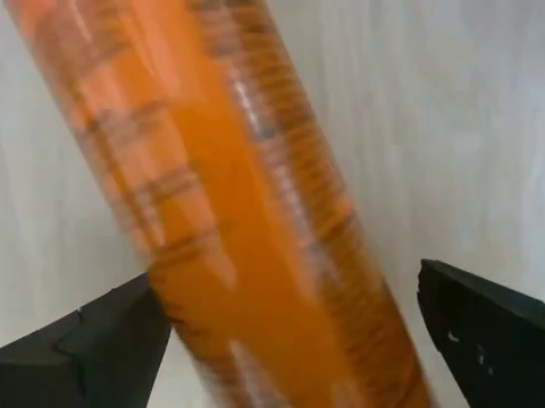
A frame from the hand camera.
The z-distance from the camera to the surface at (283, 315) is 0.068 m.
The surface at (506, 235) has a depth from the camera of 0.119 m.
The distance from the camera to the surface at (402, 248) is 0.116 m.
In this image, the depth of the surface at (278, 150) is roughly 0.068 m.
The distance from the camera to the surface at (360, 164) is 0.111 m.
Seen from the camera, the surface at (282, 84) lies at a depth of 0.071 m.
